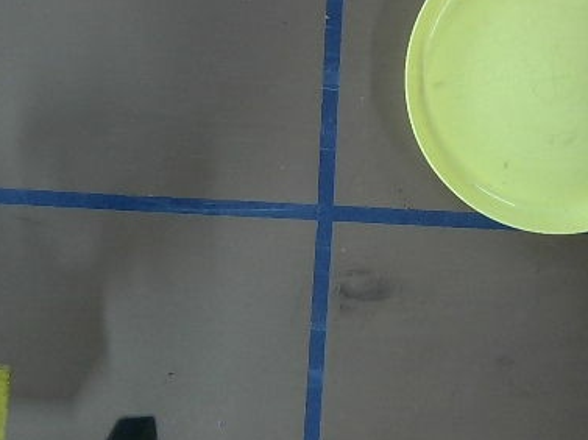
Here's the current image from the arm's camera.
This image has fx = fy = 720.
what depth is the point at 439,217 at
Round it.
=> The picture puts the point at 439,217 at a depth of 45 cm.
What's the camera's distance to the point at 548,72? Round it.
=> Along the camera's viewing axis, the point at 548,72 is 42 cm out.
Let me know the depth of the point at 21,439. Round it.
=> From the lens, the point at 21,439 is about 49 cm away.
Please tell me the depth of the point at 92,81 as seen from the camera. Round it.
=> Relative to the camera, the point at 92,81 sits at a depth of 44 cm.
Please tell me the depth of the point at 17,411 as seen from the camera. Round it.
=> Seen from the camera, the point at 17,411 lies at a depth of 48 cm.
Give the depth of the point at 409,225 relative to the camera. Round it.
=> The range from the camera to the point at 409,225 is 45 cm.
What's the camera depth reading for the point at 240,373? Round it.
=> Judging by eye, the point at 240,373 is 47 cm from the camera.
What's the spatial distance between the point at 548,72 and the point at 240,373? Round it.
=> The segment joining the point at 548,72 and the point at 240,373 has a length of 27 cm.
